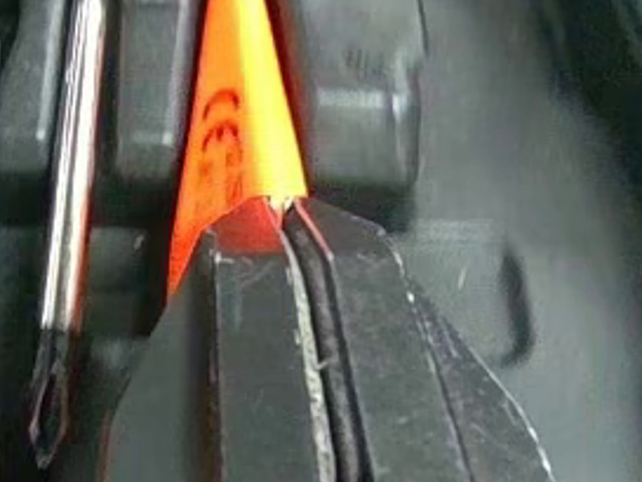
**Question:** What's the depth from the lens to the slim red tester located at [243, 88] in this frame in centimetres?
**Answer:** 11 centimetres

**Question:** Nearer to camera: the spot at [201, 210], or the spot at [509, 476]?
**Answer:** the spot at [509, 476]

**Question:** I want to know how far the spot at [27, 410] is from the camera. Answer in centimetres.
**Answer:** 10 centimetres

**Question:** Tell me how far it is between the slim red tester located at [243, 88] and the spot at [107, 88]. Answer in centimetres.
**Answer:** 2 centimetres

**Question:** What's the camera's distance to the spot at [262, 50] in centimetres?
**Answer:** 12 centimetres

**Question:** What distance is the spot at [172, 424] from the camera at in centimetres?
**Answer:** 6 centimetres

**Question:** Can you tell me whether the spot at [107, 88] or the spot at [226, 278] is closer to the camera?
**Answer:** the spot at [226, 278]

